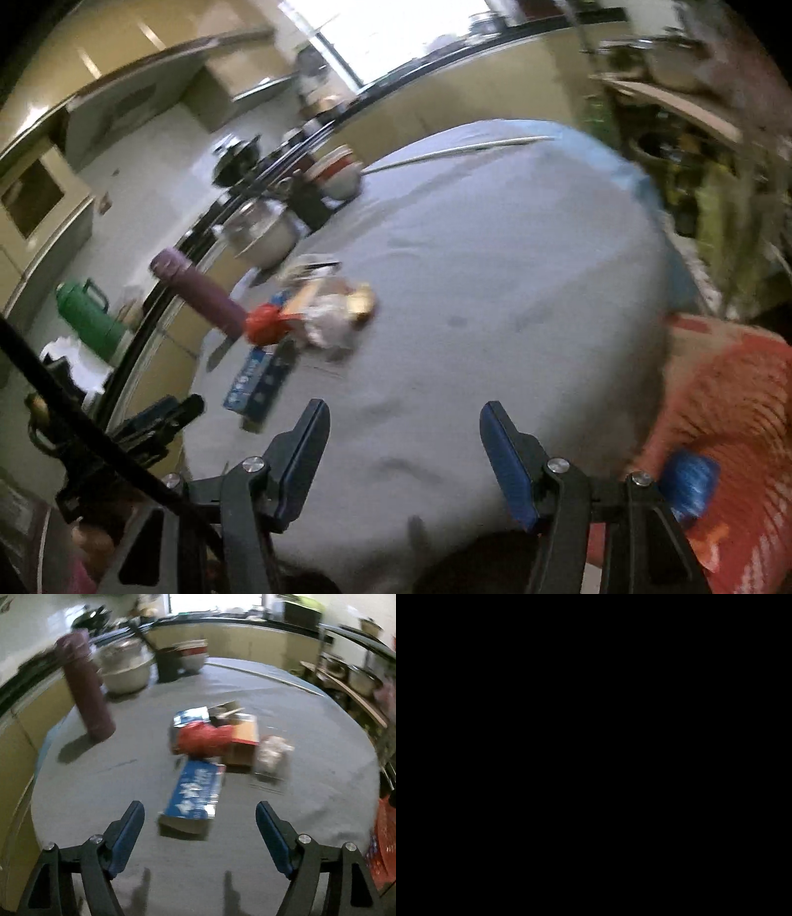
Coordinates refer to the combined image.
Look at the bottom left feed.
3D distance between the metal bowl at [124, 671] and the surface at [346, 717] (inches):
24.1
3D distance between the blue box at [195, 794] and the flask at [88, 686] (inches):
10.2
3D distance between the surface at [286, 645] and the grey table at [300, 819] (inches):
64.2
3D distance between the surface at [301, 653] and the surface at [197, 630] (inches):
38.3
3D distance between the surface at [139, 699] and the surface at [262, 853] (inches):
17.5
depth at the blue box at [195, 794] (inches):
7.6
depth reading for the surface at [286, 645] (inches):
48.2
